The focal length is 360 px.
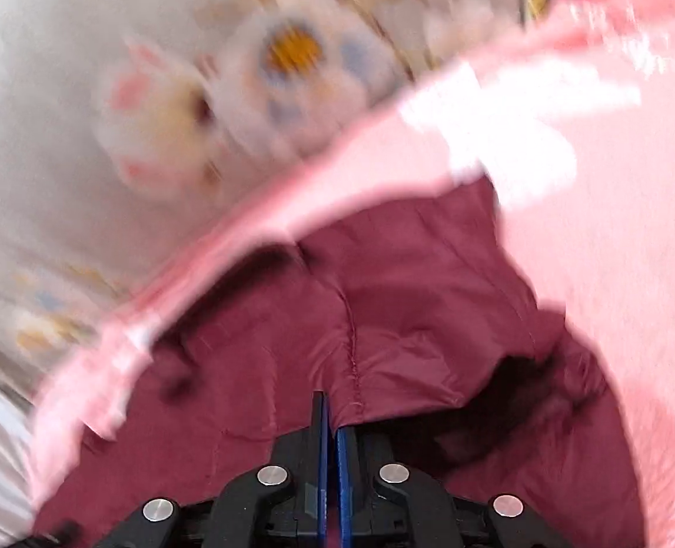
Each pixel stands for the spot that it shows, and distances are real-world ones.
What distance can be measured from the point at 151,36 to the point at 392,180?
0.303m

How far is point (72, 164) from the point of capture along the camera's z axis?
361mm

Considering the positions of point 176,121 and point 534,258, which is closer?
point 534,258

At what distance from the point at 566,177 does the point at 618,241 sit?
0.069 metres

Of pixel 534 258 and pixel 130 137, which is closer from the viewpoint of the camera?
pixel 534 258

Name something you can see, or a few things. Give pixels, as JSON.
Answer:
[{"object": "pink blanket", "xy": [652, 271]}, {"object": "bedding", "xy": [33, 153]}]

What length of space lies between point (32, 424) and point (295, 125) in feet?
2.762

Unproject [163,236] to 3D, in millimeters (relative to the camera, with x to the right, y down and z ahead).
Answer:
(-254, -61, 493)

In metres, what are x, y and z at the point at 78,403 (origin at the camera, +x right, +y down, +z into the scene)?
(-0.464, 0.218, 0.499)

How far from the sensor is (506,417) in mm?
130

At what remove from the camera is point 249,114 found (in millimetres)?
394

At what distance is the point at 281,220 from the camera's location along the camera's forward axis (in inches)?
16.66

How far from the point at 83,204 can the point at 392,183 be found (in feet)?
1.331

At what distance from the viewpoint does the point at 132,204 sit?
1.416ft

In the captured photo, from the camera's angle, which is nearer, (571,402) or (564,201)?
(571,402)

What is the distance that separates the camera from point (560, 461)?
0.107m

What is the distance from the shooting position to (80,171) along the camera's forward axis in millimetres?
372

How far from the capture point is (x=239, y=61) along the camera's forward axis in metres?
0.344
